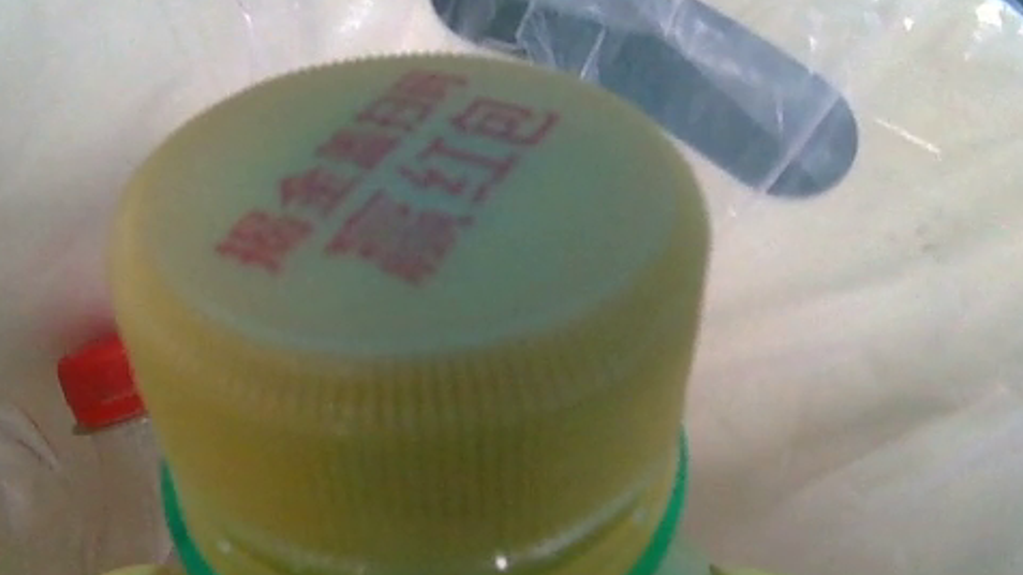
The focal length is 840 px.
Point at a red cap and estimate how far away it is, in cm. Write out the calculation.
Location: (95, 372)
Edges: (86, 346), (112, 424)
Size in pixels = sqrt((112 - 86)**2 + (424 - 346)**2) = 82 px
Physical size ~ 1.9 cm
Distance from the camera = focal length * physical size / size in pixels = 840 * 1.9 / 82 = 19.5 cm
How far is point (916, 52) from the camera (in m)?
0.142
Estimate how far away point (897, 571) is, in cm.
15.8
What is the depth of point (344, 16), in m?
0.152
